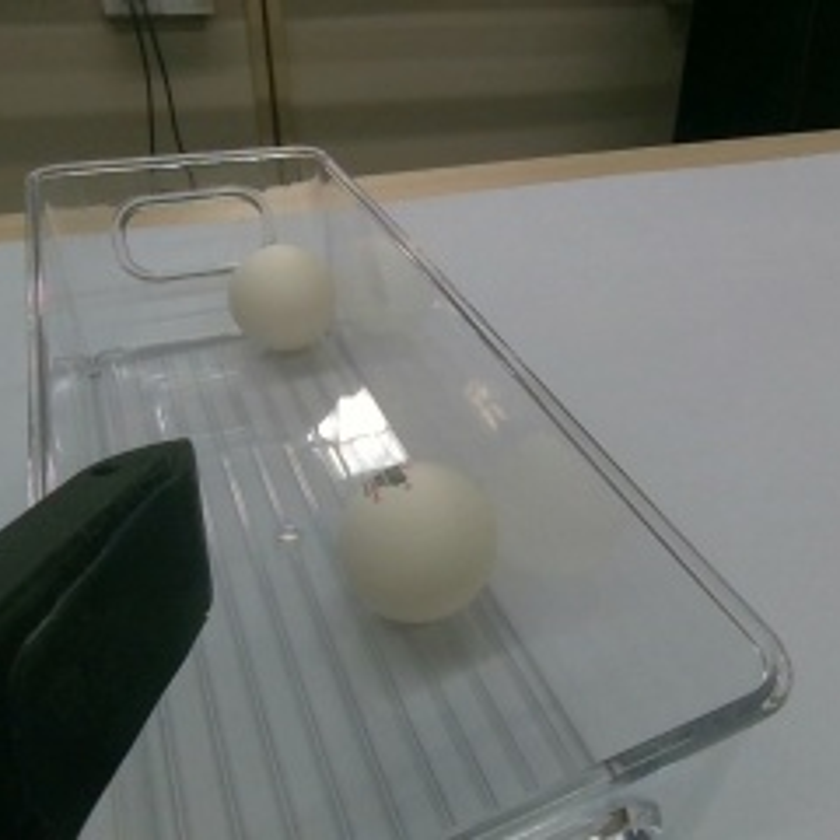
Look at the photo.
**Question:** How much is the width of the egg at 418,530?
**Answer:** 3.8 cm

**Question:** Tell me the distance from the viewpoint to the tray.
**Answer:** 18.2 cm

**Question:** Kindly provide the distance between the tray at 351,726 and the egg at 418,530.
**Answer:** 5.0 cm

